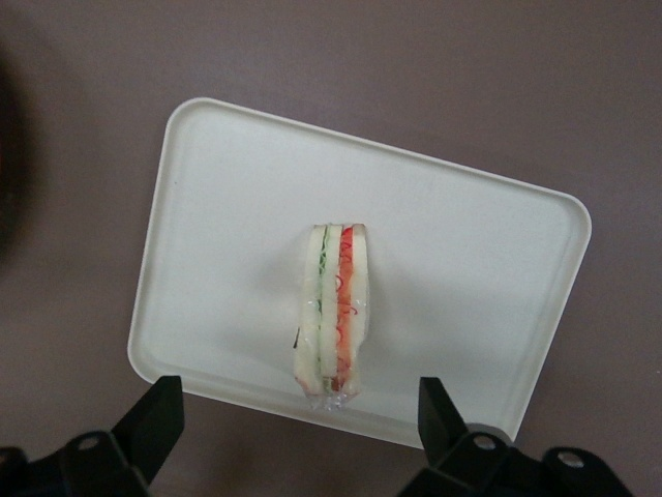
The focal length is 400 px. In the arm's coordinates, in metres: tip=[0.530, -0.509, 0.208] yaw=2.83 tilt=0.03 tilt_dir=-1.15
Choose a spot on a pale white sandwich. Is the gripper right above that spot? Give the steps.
Pale white sandwich: at (333, 311)
Going straight down, the gripper lands at: (321, 290)
Gap right in the image: about 0.010 m
Gap up in the image: about -0.014 m
Image right, in the arm's axes = (cos(yaw), sin(yaw)) = (cos(2.83), sin(2.83)) = (-0.952, 0.307)
Image up, in the arm's axes = (-sin(yaw), cos(yaw)) = (-0.307, -0.952)
Move = gap right * image right + gap up * image up = 0.010 * (-0.952, 0.307) + (-0.014) * (-0.307, -0.952) = (-0.005, 0.016) m
New position = tip + move = (0.530, -0.509) + (-0.005, 0.016) = (0.525, -0.493) m
Length of the move = sqrt((-0.005)^2 + 0.016^2) = 0.017 m
Lined up (within 0.02 m)? 0.017 < 0.02, so yes
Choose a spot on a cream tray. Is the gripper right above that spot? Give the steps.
Cream tray: at (465, 269)
Going straight down, the gripper lands at: (321, 290)
Gap right in the image: about 0.129 m
Gap up in the image: about 0.007 m
Image right, in the arm's axes = (cos(yaw), sin(yaw)) = (cos(2.83), sin(2.83)) = (-0.952, 0.307)
Image up, in the arm's axes = (-sin(yaw), cos(yaw)) = (-0.307, -0.952)
Move = gap right * image right + gap up * image up = 0.129 * (-0.952, 0.307) + 0.007 * (-0.307, -0.952) = (-0.125, 0.033) m
New position = tip + move = (0.530, -0.509) + (-0.125, 0.033) = (0.405, -0.476) m
Length of the move = sqrt((-0.125)^2 + 0.033^2) = 0.129 m
Lined up (within 0.02 m)? 0.129 >= 0.02, so no
